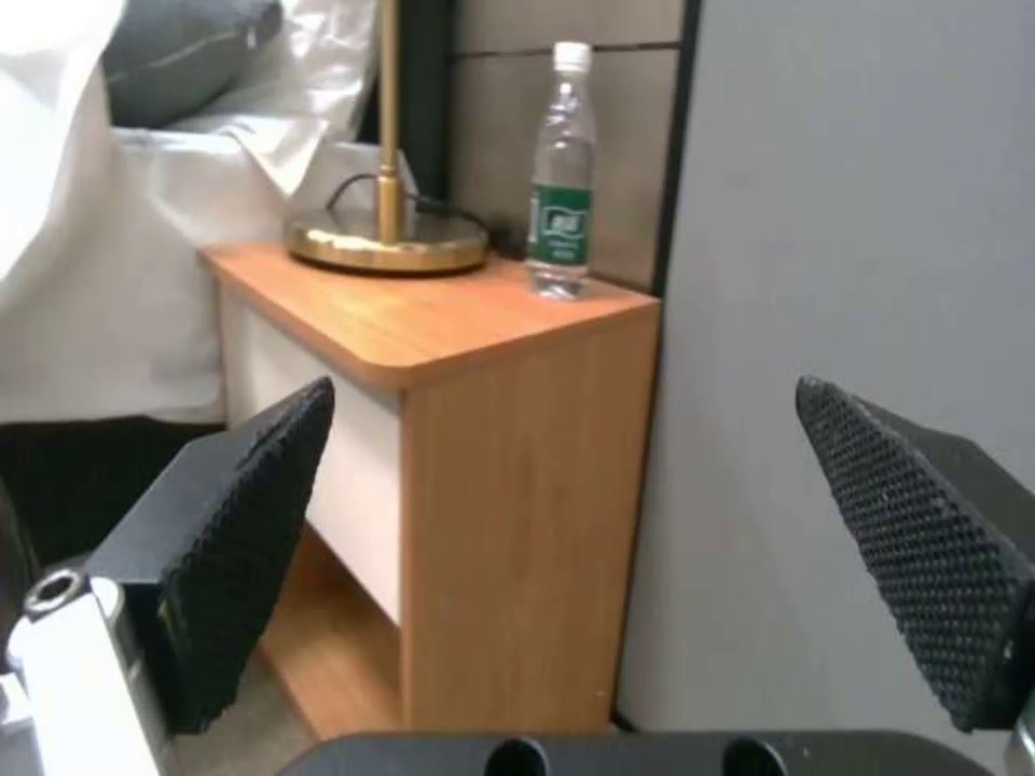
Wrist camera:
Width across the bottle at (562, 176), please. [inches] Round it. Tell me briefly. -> roughly 2 in
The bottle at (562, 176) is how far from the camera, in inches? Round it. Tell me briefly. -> 20 in.
